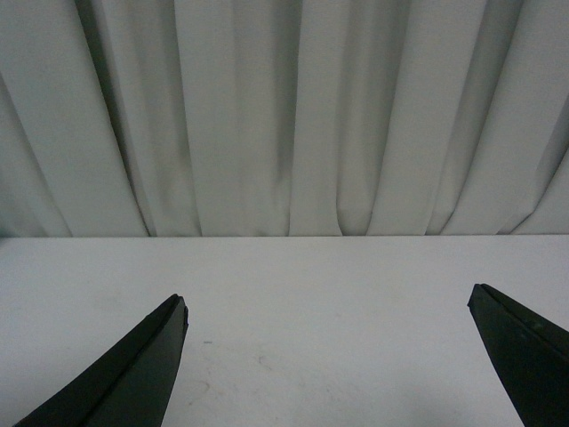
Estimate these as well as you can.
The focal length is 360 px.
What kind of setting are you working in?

I'm at a pale tabletop with a light grey curtain hanging behind it.

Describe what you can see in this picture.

The view shows a bare, whitish surface with a few faint marks, a light grey curtain in folds behind it, and my two black gripper fingers at the lower left and right.

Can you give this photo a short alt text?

Two dark gripper fingers reach over an empty white table in front of a pleated grey curtain.

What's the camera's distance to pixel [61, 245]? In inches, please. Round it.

22

